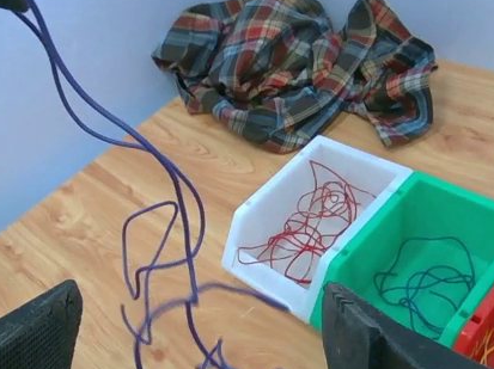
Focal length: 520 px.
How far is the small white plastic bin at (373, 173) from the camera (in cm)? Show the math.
Real span ≈ 18.5 cm
Opposite edges: (255, 288), (354, 148)
Span in the image = √((354 − 255)² + (288 − 148)²) = 171 px
Depth = focal length × real span / span in the image = 520 × 18.5 / 171 = 56.3 cm
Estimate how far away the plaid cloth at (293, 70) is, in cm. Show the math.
Real span ≈ 37.9 cm
Opposite edges: (177, 77), (434, 62)
Span in the image = √((434 − 177)² + (77 − 62)²) = 257 px
Depth = focal length × real span / span in the image = 520 × 37.9 / 257 = 76.7 cm
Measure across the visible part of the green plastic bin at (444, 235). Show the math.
Real span ≈ 11.6 cm
Opposite edges: (371, 219), (493, 282)
Span in the image = √((493 − 371)² + (282 − 219)²) = 137 px
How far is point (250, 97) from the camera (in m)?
0.746
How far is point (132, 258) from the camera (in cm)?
64.0
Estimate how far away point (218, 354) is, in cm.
52.1
